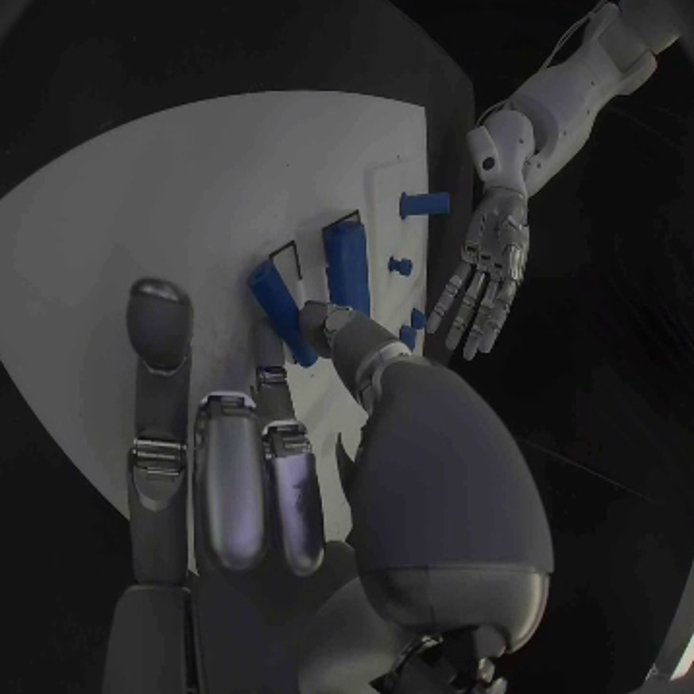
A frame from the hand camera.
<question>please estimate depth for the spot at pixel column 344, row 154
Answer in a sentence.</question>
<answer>The camera is 7.1 inches from the spot at pixel column 344, row 154.</answer>
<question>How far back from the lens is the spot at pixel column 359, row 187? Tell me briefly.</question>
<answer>Estimated at 8.0 inches.</answer>
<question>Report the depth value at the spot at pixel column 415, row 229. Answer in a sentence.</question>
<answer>Its depth is about 12.4 inches.</answer>
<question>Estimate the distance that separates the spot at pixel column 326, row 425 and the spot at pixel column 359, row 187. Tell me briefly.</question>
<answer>~6.6 inches</answer>
